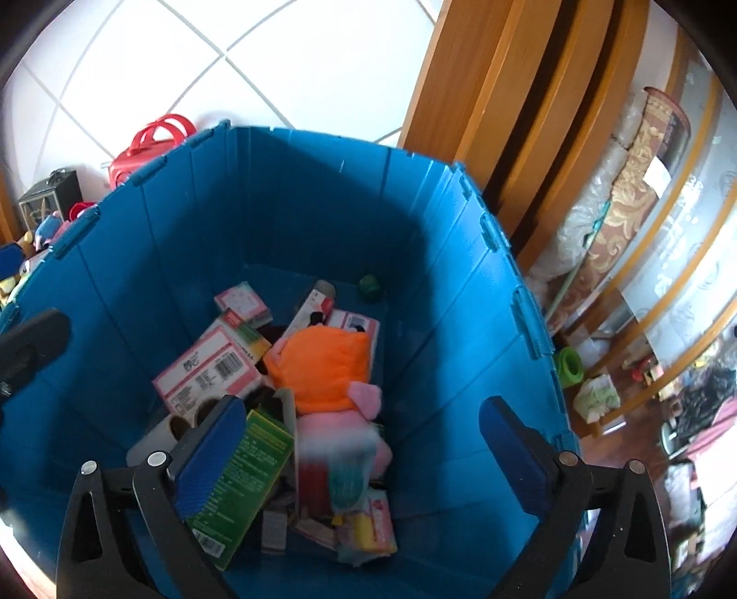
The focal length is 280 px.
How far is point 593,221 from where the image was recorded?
583 millimetres

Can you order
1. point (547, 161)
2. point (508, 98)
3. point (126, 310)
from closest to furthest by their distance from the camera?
point (126, 310) < point (508, 98) < point (547, 161)

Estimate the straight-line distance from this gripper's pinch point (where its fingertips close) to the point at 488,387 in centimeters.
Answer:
12.0

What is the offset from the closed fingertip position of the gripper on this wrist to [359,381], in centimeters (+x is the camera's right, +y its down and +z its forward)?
(-0.6, 3.8, 17.6)

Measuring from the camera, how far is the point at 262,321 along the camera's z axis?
1.450ft

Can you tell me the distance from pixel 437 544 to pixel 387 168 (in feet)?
1.606

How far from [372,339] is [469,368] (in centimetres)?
20.8

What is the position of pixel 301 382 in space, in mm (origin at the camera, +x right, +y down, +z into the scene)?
(-67, 73, 290)

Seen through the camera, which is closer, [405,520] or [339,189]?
[405,520]

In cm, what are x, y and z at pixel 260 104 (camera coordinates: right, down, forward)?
(-23.5, -47.1, 47.7)

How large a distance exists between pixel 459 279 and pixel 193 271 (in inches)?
14.04

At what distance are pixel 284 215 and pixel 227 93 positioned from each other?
14.36 inches

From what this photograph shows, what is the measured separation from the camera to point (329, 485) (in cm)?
24.3

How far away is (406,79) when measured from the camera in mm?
456

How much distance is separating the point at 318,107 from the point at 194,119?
31.4 centimetres

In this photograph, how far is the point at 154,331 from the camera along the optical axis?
27.6cm

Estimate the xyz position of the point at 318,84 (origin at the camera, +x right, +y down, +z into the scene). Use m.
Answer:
(-0.098, -0.492, 0.455)

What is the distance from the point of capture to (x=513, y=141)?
1.561ft

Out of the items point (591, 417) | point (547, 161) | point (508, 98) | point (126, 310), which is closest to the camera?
point (126, 310)

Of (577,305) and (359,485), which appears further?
(577,305)

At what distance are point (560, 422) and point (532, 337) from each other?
65 millimetres

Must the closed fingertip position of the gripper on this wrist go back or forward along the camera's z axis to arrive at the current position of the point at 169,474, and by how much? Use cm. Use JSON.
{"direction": "back", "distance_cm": 7.4}

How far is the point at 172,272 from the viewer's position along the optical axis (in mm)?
301

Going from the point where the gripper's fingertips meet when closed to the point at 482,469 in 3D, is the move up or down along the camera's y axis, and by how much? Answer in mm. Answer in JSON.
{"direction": "down", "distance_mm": 77}

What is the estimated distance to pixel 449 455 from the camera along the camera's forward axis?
0.709 feet

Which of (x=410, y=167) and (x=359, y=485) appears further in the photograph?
(x=410, y=167)

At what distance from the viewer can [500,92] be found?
0.368 m
